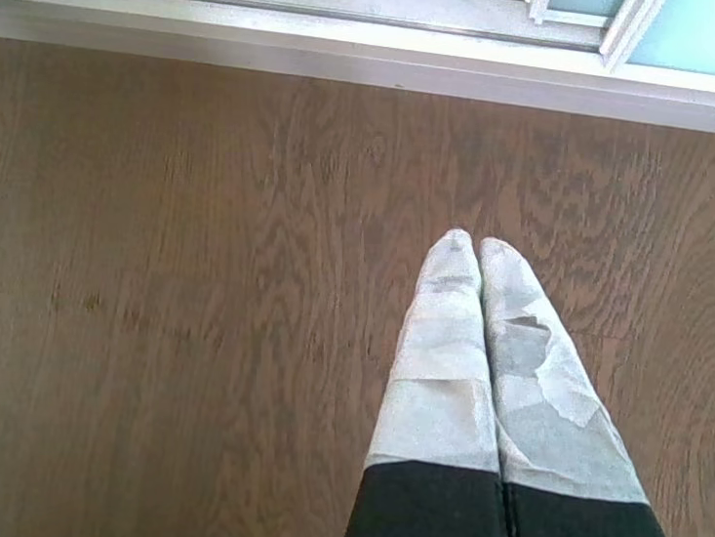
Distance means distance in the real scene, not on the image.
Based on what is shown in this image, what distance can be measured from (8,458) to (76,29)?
1.424ft

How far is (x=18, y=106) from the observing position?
69.1cm

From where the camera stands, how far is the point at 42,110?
68.8 centimetres

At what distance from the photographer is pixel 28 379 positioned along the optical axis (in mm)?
650

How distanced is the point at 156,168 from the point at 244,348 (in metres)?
0.208

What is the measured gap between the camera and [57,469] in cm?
63.5

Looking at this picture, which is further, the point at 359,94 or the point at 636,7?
the point at 359,94

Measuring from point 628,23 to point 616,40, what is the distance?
3.1 cm

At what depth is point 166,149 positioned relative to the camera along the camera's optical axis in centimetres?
67.0

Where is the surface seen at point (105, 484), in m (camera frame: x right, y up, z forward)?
(-0.245, -0.213, 0.629)

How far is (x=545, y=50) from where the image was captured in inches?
22.41

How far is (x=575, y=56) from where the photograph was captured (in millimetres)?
565

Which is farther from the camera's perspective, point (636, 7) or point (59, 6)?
point (59, 6)

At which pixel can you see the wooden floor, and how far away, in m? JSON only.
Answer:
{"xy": [82, 323], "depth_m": 0.653}

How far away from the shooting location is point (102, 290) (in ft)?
2.153

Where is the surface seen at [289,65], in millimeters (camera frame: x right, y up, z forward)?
(-68, 207, 655)

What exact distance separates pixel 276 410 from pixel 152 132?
0.315m
